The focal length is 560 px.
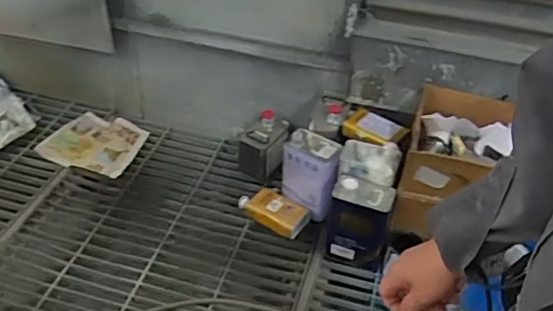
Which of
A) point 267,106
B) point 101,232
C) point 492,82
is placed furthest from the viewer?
point 267,106

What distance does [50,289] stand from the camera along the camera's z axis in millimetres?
1544

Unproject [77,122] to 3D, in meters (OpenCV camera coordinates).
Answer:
(-0.706, -0.117, 1.990)

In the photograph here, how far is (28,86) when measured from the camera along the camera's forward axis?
7.041 feet

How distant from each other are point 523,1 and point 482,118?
0.385 m

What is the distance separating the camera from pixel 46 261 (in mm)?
1616

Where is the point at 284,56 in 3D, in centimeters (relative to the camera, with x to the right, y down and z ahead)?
(2.5, -30.3, 171.3)

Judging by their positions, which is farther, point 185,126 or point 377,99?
point 185,126

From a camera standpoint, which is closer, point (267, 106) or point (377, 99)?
point (377, 99)

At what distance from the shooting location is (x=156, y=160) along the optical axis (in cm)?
193.6

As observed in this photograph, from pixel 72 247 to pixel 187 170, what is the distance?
44.8 cm

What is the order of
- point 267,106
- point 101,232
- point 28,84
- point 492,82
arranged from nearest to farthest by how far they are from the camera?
point 492,82 → point 101,232 → point 267,106 → point 28,84

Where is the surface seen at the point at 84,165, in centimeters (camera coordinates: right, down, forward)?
(-64.2, 3.2, 187.7)

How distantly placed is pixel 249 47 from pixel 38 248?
85.8cm

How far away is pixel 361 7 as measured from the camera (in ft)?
4.699

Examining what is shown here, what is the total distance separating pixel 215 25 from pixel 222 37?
0.043m

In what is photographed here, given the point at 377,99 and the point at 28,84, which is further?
the point at 28,84

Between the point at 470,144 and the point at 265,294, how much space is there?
70.2cm

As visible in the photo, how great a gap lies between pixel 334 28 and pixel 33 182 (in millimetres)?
1095

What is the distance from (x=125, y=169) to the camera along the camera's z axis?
6.228ft

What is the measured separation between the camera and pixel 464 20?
1.394 m

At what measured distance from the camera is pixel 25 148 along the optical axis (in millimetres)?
1916

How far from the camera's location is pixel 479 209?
53.8 centimetres
